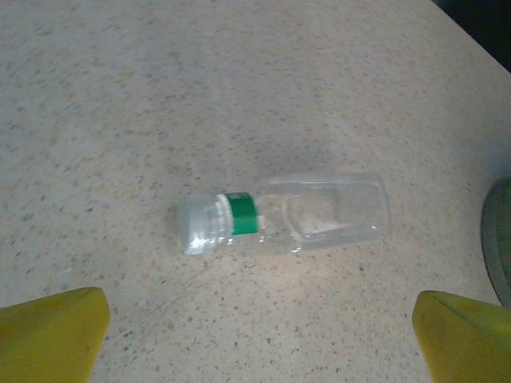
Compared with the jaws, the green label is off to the left.
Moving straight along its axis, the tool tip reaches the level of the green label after 113 millimetres.
